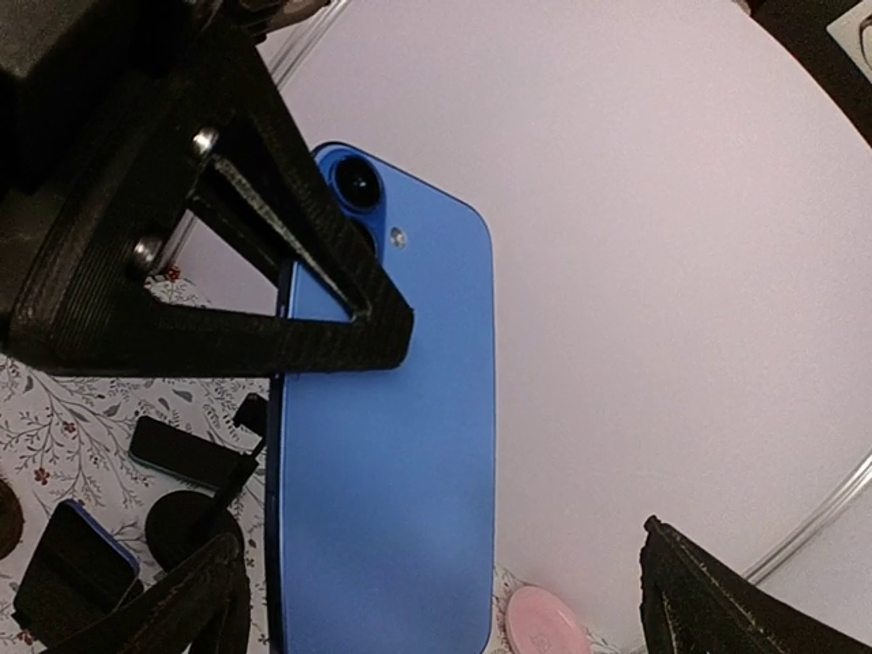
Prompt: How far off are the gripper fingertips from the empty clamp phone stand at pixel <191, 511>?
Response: About 44.9 cm.

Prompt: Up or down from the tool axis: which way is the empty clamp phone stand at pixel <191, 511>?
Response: Down.

